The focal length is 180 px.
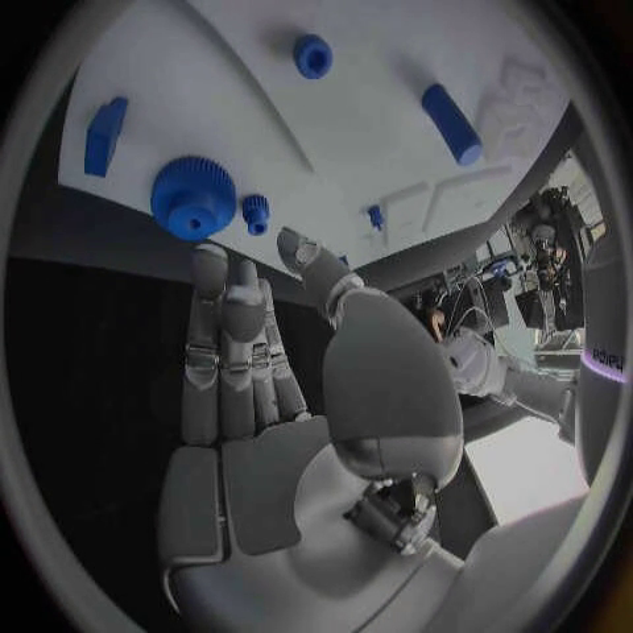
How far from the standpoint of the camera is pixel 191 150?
0.07 meters

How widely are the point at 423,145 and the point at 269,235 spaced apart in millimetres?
159

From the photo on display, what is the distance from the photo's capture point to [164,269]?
0.578ft

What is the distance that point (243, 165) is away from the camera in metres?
0.10

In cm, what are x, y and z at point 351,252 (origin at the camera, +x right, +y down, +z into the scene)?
(6.1, -7.9, 26.4)

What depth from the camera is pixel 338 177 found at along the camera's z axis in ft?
0.40

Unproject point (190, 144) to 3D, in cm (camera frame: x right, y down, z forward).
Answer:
(-6.8, -7.7, 6.7)

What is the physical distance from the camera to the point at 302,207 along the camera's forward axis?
0.15m

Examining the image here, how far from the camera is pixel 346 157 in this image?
4.13 inches

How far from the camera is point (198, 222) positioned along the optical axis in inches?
4.00

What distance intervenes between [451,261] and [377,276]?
289mm

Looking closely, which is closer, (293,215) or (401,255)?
(293,215)

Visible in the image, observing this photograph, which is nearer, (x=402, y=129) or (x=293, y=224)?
(x=402, y=129)

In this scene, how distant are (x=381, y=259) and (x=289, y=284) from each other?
7.67 inches

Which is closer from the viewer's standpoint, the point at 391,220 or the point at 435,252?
the point at 391,220

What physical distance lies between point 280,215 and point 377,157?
0.09m

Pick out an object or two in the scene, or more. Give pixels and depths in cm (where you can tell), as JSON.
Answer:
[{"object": "toothed gear", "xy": [193, 197], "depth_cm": 8.3}, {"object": "block", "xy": [103, 136]}, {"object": "small knob", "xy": [256, 211], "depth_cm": 12.1}]

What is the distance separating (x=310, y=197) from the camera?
5.53 inches
